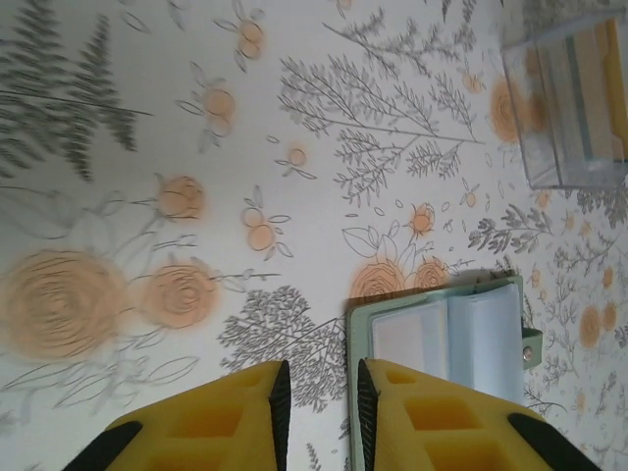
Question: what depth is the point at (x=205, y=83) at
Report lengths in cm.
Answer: The point at (x=205, y=83) sits about 16.0cm away.

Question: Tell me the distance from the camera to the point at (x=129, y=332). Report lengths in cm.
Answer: It's 14.7cm away.

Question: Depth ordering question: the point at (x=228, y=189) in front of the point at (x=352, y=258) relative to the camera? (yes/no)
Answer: yes

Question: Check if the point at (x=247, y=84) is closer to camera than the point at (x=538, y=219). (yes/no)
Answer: yes

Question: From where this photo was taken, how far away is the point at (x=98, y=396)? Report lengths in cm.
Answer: 14.2cm or so.

